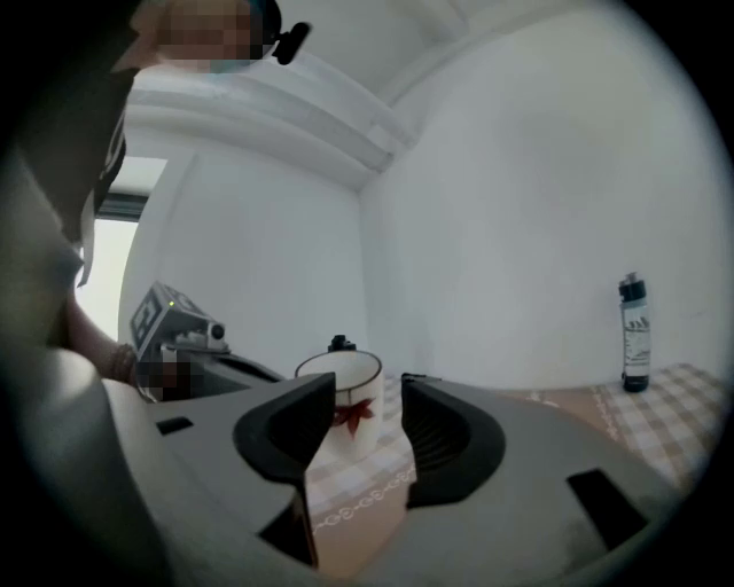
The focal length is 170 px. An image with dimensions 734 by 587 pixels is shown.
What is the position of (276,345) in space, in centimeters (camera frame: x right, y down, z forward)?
(-35.8, 21.9, 61.5)

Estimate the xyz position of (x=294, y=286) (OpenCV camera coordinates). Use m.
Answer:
(-0.320, -0.017, 0.714)

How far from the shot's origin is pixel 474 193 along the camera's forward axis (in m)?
0.52

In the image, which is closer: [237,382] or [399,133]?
[237,382]

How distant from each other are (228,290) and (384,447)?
685mm

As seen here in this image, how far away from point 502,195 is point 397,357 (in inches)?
29.87

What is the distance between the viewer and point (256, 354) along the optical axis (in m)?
0.56

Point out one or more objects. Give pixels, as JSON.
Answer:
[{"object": "cup", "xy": [343, 408]}]

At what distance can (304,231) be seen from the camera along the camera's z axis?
79.8 cm

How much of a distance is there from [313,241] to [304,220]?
4.70 inches

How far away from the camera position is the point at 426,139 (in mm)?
686

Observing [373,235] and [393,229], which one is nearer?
[393,229]

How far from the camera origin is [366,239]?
0.99 metres

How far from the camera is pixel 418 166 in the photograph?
72.4 cm

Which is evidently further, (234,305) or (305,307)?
(305,307)

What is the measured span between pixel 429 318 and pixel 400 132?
0.91 m

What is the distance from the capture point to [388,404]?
0.46 metres

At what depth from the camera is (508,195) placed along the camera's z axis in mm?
431
